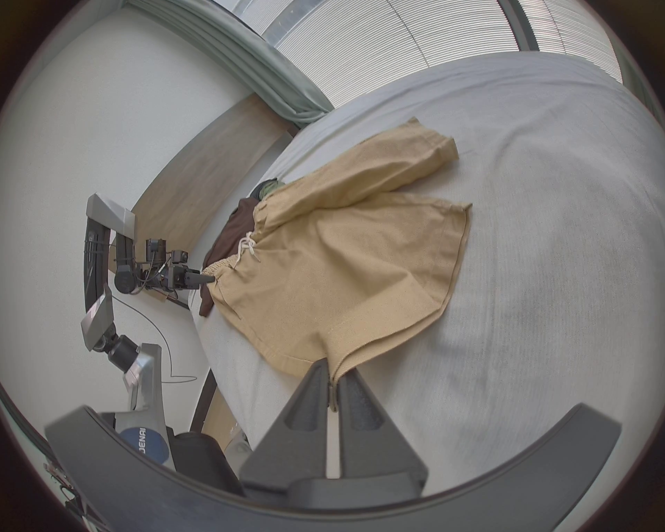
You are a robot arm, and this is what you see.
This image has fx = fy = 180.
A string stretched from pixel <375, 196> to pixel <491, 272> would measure 7 inches.
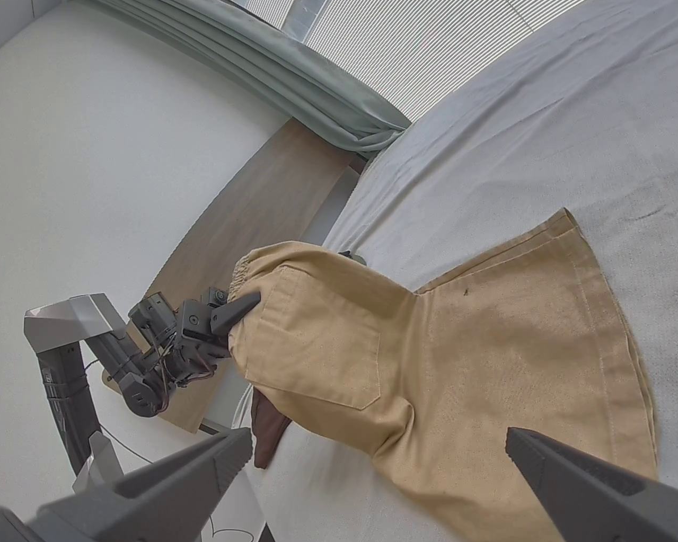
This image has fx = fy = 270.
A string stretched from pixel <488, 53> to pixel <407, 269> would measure 42 inches.
